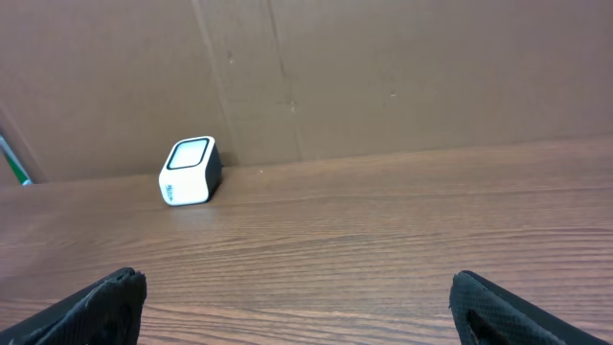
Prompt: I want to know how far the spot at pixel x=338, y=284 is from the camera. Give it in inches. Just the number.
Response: 13.2

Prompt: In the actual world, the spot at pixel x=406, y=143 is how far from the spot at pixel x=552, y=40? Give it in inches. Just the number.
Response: 10.6

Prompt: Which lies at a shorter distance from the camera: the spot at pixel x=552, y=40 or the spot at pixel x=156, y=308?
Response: spot at pixel x=156, y=308

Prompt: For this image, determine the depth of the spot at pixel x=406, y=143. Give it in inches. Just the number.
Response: 23.8

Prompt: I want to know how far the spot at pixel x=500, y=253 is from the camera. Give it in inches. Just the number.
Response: 13.1

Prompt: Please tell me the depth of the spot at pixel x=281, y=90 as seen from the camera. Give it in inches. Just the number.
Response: 23.9

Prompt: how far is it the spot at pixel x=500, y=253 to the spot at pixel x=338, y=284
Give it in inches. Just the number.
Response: 7.0

